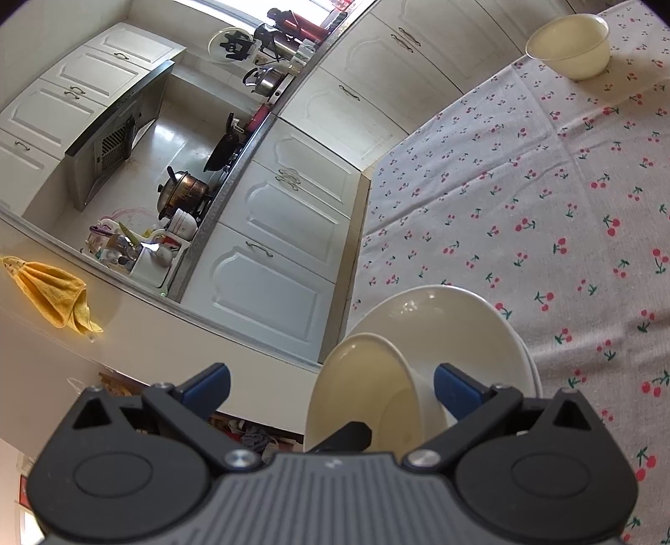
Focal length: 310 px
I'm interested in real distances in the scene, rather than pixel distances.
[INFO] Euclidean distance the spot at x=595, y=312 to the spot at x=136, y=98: 1741 millimetres
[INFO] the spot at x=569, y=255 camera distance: 160 millimetres
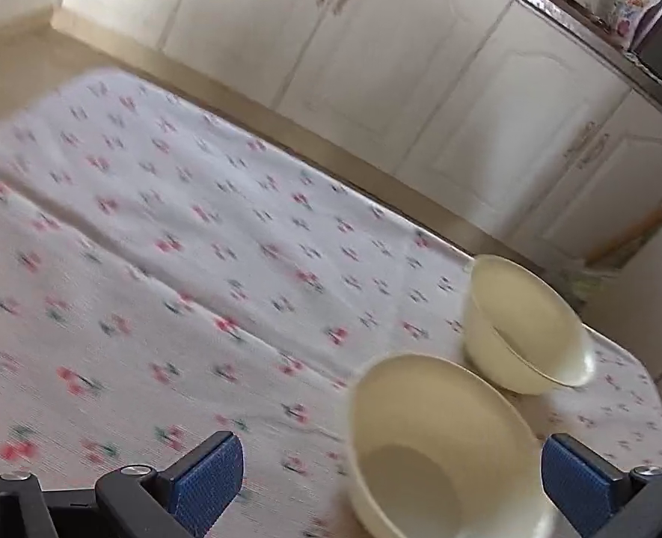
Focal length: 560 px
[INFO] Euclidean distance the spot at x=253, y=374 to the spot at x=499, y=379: 151 millimetres
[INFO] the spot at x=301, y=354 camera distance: 258 millimetres
